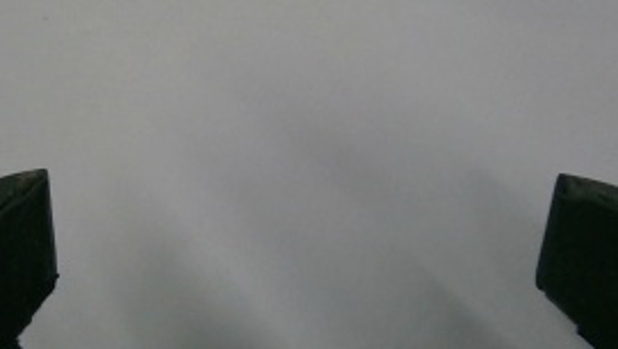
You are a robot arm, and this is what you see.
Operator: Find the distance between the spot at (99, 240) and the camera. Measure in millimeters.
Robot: Maybe 130 mm.
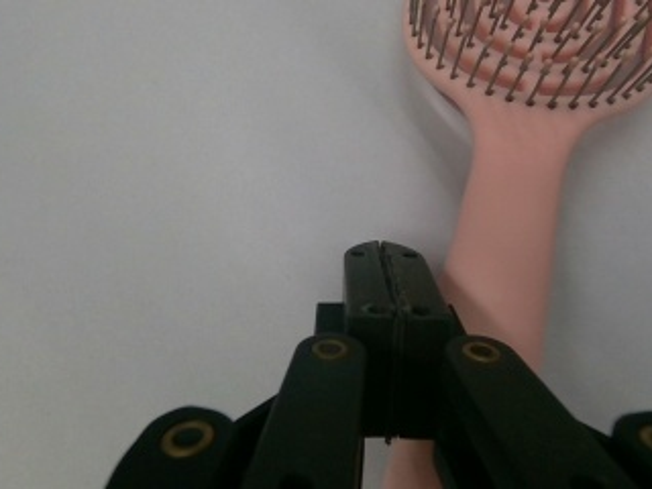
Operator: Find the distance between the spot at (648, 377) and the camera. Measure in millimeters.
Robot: Maybe 106 mm.
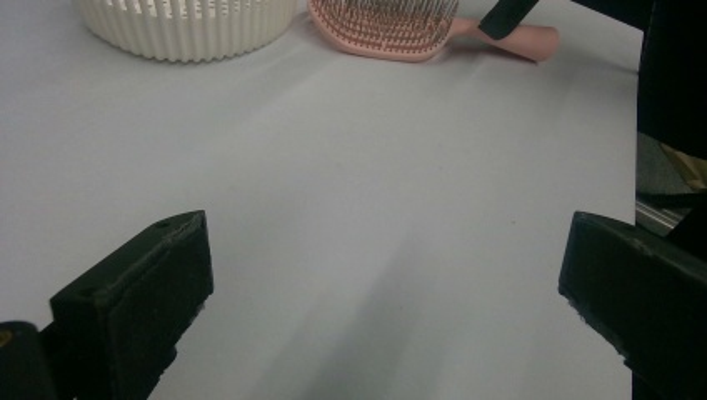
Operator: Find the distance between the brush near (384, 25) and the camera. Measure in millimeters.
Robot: Maybe 298 mm.
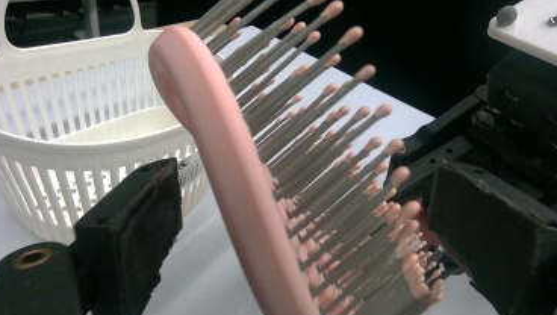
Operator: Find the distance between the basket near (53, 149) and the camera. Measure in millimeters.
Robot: Maybe 152 mm.
